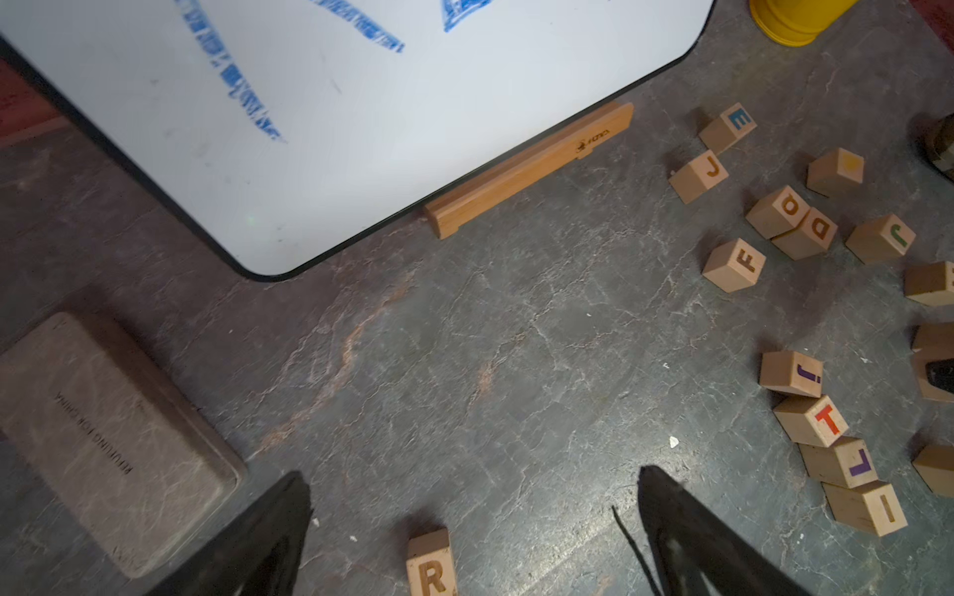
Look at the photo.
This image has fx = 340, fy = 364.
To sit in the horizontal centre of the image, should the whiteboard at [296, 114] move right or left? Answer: right
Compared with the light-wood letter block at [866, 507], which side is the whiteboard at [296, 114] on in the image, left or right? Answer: left
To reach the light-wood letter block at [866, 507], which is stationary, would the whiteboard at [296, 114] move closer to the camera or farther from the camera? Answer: farther
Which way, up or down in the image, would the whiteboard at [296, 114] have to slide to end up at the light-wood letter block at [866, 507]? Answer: down
